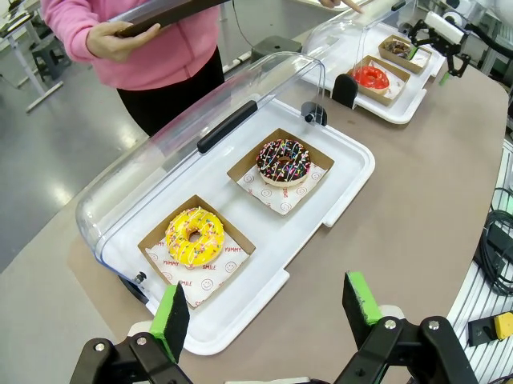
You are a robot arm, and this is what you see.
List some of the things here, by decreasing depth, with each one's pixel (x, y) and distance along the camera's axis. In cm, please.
- gray stool: [50, 56], 217.3 cm
- gray stool: [271, 45], 163.6 cm
- cardboard tray: [385, 54], 69.3 cm
- cardboard tray: [403, 75], 64.5 cm
- red donut: [371, 77], 61.7 cm
- white tray with lid: [339, 44], 52.6 cm
- cardboard tray: [245, 164], 51.1 cm
- chocolate sprinkle donut: [279, 160], 49.2 cm
- cardboard tray: [158, 234], 45.0 cm
- yellow donut: [204, 250], 42.0 cm
- white tray with lid: [125, 206], 30.9 cm

